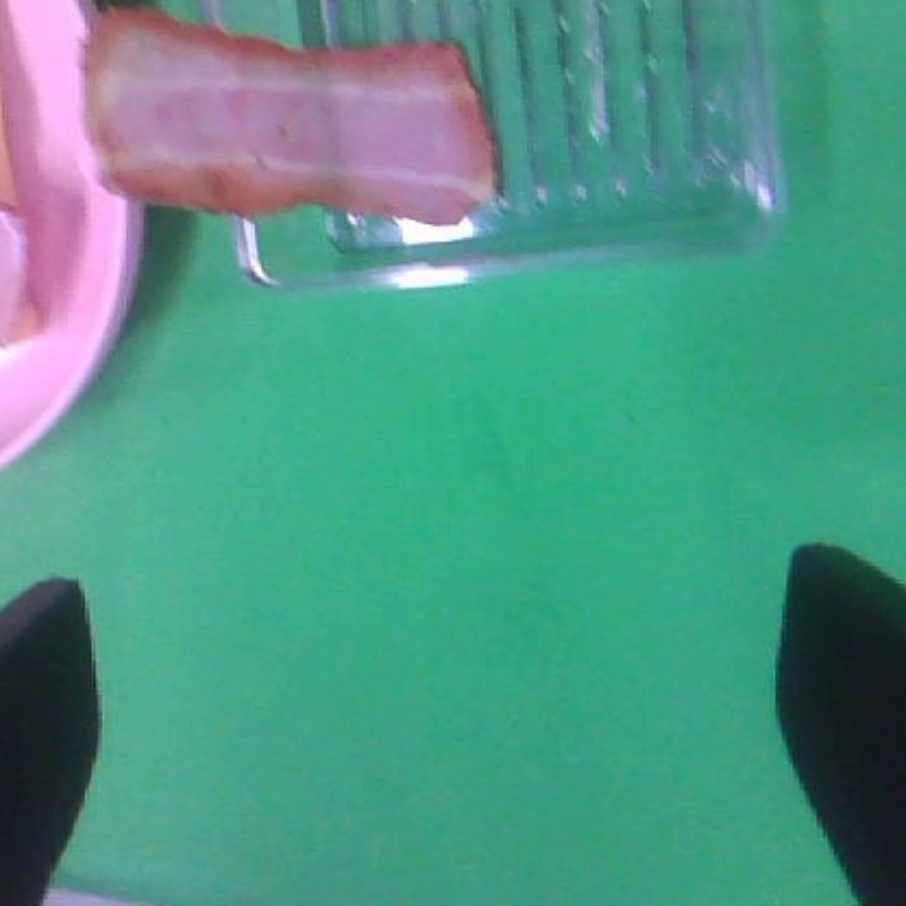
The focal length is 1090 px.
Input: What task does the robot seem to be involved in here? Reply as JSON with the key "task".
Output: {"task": "moving food between a bowl or plate and a clear tray"}
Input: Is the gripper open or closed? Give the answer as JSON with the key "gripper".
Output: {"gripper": "open"}
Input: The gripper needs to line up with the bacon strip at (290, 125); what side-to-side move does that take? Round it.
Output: left by 0.03 m
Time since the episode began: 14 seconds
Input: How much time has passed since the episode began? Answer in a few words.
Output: 14 seconds
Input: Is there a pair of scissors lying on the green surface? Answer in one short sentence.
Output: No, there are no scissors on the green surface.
